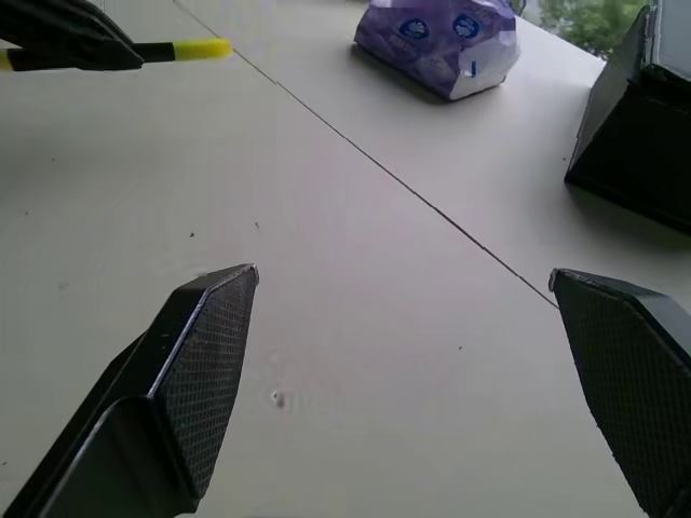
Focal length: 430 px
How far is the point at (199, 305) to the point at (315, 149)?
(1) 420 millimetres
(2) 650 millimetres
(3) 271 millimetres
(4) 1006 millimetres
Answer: (3)
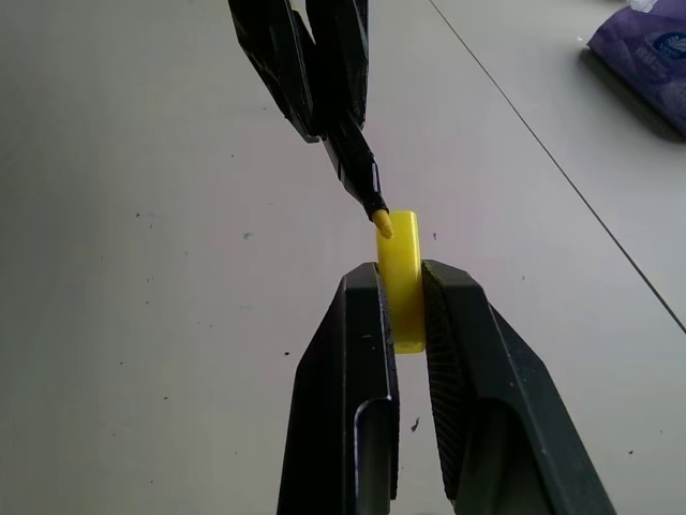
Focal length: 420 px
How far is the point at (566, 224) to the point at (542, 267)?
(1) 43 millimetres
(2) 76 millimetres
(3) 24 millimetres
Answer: (1)
